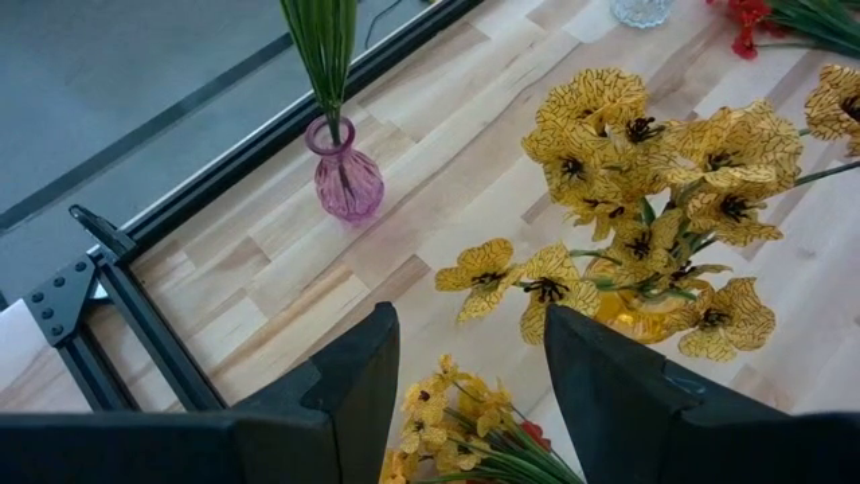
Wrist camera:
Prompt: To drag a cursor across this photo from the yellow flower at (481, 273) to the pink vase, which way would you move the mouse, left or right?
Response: Left

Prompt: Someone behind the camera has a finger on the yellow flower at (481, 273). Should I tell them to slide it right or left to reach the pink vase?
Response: Left

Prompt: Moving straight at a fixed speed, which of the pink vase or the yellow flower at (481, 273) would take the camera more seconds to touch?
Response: The pink vase

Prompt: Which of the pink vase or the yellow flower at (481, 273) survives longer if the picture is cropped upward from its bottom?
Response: The pink vase

